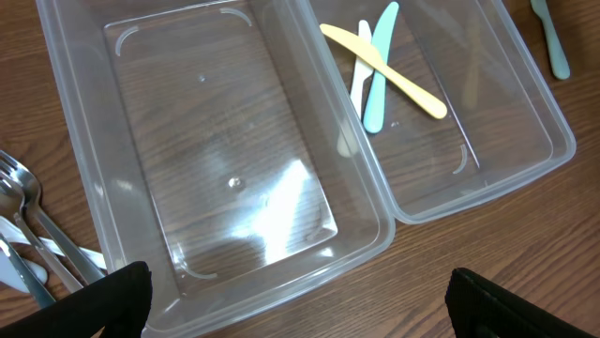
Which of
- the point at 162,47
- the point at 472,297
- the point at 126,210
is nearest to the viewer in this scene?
the point at 472,297

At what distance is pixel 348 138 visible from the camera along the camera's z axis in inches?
9.07

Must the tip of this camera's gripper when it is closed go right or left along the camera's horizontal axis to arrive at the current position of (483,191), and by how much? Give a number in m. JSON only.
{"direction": "right", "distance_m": 0.144}

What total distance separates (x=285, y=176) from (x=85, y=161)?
0.171 metres

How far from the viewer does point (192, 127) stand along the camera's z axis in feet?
1.017

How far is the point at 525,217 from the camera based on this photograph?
34.9cm

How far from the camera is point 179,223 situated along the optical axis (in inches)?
11.29

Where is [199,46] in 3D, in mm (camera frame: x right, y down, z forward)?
(-112, -134, 330)

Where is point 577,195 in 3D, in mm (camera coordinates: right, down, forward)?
(336, 31, 367)

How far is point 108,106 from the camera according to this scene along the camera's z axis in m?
0.261

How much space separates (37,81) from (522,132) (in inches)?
18.74

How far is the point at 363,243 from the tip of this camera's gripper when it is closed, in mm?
138

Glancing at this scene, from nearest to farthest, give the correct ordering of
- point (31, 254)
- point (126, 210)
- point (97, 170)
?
point (97, 170)
point (126, 210)
point (31, 254)

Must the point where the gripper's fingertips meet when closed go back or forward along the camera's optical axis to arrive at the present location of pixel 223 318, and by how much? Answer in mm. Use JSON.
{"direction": "forward", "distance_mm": 92}

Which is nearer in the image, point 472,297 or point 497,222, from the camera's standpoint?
point 472,297

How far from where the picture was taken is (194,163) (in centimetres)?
30.2

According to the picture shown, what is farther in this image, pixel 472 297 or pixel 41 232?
pixel 41 232

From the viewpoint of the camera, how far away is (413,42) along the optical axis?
377 mm

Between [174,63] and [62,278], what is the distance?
226 millimetres

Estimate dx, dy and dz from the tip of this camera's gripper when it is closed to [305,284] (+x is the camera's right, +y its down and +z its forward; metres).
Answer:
(0.003, 0.041, 0.103)

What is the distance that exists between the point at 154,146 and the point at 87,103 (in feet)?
0.287

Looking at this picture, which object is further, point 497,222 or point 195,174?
point 497,222

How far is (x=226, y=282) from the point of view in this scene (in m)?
0.281

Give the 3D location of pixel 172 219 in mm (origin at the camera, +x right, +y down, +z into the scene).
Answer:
(-123, 46, 287)

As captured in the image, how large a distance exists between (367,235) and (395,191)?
10.8 cm

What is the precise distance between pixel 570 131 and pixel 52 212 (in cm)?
46.3

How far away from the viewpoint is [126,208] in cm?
22.0
